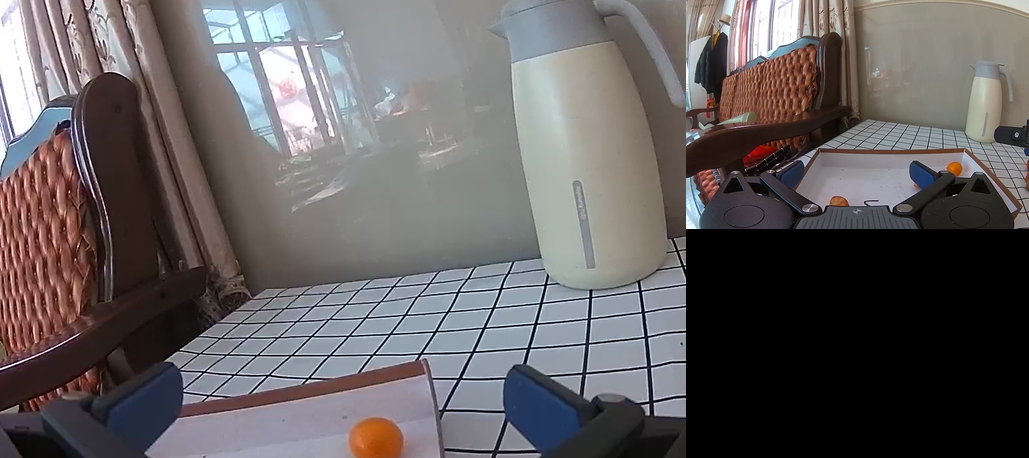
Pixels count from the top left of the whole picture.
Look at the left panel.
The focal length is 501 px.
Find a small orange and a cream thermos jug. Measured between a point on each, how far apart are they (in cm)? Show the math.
Small orange: pixel (375, 441), depth: about 28.0 cm
Cream thermos jug: pixel (583, 158), depth: about 38.4 cm
Difference across the image: about 26.5 cm
Depth difference = 38.4 - 28.0 = 10.4 cm
Straight-line distance = sqrt(difference across the image^2 + depth difference^2) = sqrt(26.5^2 + 10.4^2) = 28.5 cm
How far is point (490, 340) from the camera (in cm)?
40.2
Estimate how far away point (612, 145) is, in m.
0.37
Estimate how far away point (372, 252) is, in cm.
68.1
